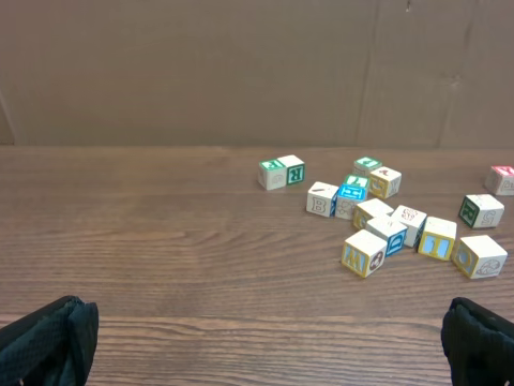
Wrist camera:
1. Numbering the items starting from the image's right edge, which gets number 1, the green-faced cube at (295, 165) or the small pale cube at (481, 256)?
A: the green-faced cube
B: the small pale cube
B
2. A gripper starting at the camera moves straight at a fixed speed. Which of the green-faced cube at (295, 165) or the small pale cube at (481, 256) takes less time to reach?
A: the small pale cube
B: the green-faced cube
A
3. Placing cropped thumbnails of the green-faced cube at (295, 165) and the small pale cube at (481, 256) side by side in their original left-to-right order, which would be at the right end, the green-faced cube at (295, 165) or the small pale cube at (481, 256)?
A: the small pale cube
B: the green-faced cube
A
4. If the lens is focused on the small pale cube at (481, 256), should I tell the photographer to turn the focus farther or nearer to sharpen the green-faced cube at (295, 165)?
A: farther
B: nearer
A
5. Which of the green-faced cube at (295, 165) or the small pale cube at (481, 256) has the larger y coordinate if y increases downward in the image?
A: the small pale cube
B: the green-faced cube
A
